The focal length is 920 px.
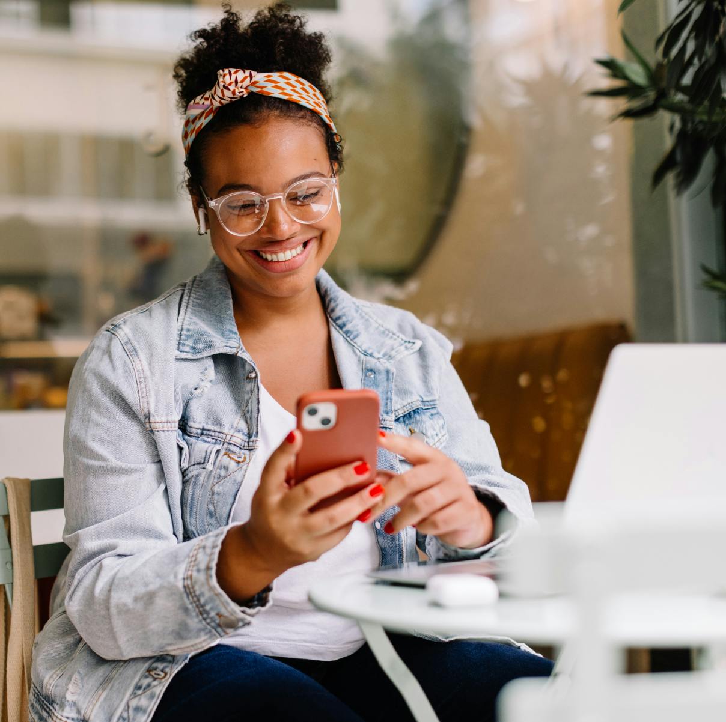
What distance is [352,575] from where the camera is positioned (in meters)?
1.04

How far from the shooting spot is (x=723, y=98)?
2078mm

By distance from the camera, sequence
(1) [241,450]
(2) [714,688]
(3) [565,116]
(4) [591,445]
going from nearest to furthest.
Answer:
(2) [714,688], (4) [591,445], (1) [241,450], (3) [565,116]

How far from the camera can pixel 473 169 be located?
359 cm

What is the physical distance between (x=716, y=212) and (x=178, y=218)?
203cm

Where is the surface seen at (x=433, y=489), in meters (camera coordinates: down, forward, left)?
(0.14, 1.04, -0.08)

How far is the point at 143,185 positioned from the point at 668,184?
6.55 feet

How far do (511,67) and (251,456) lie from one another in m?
2.73

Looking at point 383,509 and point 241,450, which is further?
point 241,450

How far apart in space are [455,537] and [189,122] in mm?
723

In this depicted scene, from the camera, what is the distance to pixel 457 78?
363cm

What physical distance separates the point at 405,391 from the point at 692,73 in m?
2.02

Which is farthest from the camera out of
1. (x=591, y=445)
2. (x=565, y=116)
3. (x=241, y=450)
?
(x=565, y=116)

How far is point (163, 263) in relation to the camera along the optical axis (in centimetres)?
372

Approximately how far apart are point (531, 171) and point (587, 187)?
240 millimetres

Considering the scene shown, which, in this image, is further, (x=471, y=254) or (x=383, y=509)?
(x=471, y=254)

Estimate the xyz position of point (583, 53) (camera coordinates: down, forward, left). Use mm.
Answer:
(-1137, 3410, -813)

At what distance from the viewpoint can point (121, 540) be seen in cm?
112

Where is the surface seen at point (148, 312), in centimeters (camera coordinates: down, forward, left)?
(-7, 132, 31)

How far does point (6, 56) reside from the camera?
141 inches

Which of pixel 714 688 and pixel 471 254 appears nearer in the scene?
pixel 714 688

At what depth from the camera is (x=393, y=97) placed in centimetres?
365

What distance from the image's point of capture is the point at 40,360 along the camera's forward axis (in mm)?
3531
